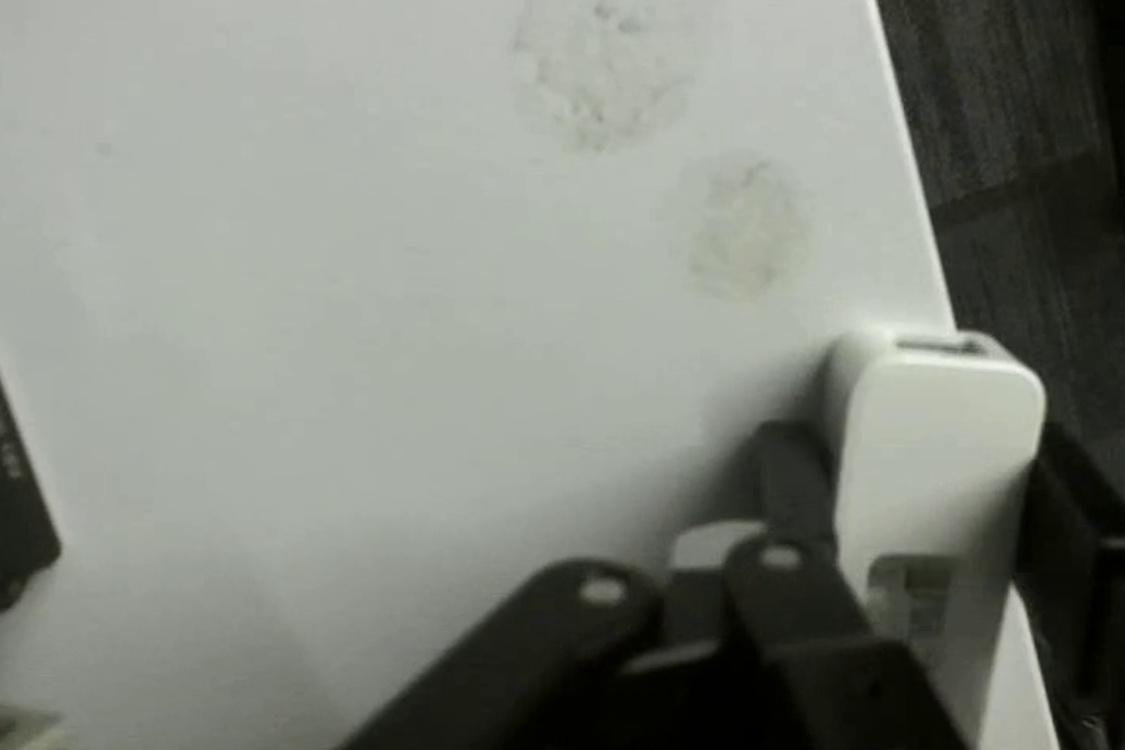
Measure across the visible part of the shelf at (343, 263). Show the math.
Physical size ≈ 13.2 cm
Opposite edges: (0, 375), (897, 84)
Size in pixels = √((897 − 0)² + (375 − 84)²) = 943 px
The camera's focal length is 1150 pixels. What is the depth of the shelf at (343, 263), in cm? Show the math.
Depth = focal length × physical size ÷ size in pixels = 1150 × 13.2 ÷ 943 = 16.1 cm
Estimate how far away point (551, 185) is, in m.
0.160
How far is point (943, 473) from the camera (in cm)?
15.6
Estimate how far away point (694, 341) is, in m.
0.167
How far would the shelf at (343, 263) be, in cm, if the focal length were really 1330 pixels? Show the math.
Depth = focal length × physical size ÷ size in pixels = 1330 × 13.2 ÷ 943 = 18.6 cm
